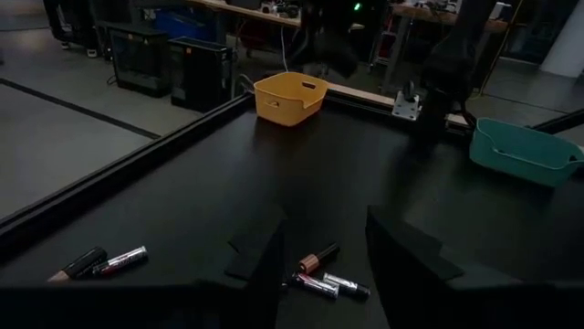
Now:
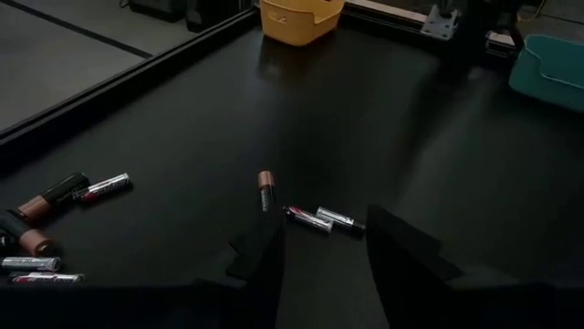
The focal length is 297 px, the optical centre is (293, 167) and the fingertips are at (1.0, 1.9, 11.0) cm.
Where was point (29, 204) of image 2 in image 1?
[53, 279]
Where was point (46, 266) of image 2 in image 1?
out of view
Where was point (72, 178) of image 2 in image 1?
[93, 252]
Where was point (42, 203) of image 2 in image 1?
[65, 277]
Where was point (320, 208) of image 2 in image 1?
[326, 274]
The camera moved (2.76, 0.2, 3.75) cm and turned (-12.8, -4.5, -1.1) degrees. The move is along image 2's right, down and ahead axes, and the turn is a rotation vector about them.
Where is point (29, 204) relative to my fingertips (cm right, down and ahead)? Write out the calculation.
Match in image 1: (53, 279)
Lens distortion: small
Without the rotation = (53, 279) rotated by (12.8, 4.5, 1.1) degrees = (99, 200)
Parallax in x = 99 − 29 = 70 px
Pixels from centre = 99 − 293 = -194 px
Depth = (focal length × move right − pixels from centre × move ahead) ÷ parallax = (297 × 2.76 − (-194) × 3.75) ÷ 70 = (819.72 − (-727.5)) ÷ 70 = 1547.22 ÷ 70 = 22.1 cm
Right of the camera ≈ -20.0 cm
Down from the camera ≈ 2.8 cm
From the fingertips = (right, down, depth) − fingertips = (-20.0, 2.8, 22.1) − (1.0, 1.9, 11.0) = (-21.0, 0.9, 11.1) cm
Between the fingers? no
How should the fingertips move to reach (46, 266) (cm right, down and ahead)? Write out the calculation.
Match in image 1: out of view, so can't triangulate
Depth by eye ≈ 20.1 cm
Right of the camera ≈ -17.0 cm
Down from the camera ≈ 6.8 cm
From the fingertips = (right, down, depth) − fingertips = (-17.0, 6.8, 20.1) − (1.0, 1.9, 11.0) = (-18.0, 4.9, 9.1) cm
Between the fingers? no
